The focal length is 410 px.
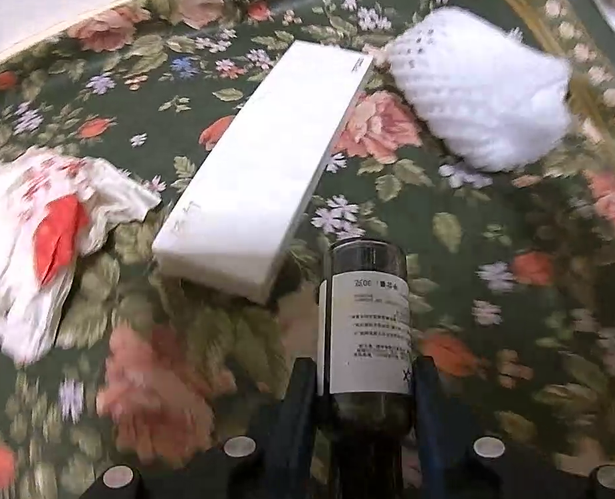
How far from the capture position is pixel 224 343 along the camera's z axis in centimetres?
14.3

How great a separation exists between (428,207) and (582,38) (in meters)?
0.161

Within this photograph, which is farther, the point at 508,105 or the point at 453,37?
the point at 453,37

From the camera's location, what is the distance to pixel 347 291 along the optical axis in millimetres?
112

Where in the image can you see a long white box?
(266, 159)

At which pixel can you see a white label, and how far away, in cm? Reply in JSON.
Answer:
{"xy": [365, 331], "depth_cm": 10.5}

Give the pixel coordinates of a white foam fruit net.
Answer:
(485, 85)

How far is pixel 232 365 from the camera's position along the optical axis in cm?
13.9

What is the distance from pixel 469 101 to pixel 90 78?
0.223 meters

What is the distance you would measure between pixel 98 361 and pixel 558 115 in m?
0.215

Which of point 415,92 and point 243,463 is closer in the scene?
point 243,463

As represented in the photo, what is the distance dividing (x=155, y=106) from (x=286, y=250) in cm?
12.4

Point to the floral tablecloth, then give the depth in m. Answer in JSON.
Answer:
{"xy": [532, 305], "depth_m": 0.147}

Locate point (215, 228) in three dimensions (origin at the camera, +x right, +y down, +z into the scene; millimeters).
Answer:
(-35, -8, 153)

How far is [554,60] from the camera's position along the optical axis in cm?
16.4

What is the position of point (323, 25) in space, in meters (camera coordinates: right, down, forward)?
(0.006, -0.147, 0.241)

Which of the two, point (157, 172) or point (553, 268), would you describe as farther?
point (157, 172)

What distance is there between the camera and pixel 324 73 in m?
0.202

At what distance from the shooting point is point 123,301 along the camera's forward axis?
15.1cm

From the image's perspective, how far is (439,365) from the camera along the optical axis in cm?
13.7

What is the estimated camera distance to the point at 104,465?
4.68 inches
